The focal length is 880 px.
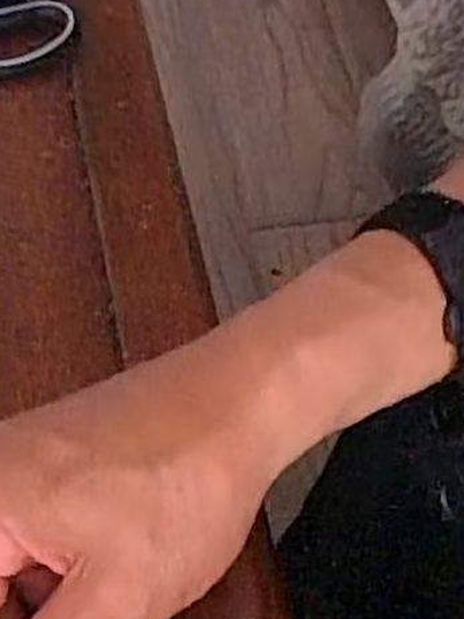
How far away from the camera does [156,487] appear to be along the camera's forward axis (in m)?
0.245

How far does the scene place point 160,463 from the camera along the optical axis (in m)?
0.245

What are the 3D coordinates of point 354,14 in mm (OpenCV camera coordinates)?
(134, -329, 1106)

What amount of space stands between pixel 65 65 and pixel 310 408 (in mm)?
258

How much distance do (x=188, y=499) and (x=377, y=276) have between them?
0.086m

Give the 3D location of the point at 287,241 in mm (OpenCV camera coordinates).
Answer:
(55, -68, 968)

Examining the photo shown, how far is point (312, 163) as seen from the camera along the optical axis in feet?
3.299

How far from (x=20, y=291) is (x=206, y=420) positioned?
6.11 inches

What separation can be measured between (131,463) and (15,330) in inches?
5.62

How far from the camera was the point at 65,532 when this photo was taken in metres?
0.244

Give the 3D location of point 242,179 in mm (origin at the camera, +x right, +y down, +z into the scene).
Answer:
(8, -135, 991)

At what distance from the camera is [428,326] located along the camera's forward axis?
0.903 ft

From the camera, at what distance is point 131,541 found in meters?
0.244

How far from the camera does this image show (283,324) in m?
0.269

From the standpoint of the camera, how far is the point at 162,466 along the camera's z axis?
0.803ft

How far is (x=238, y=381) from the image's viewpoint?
0.259 m
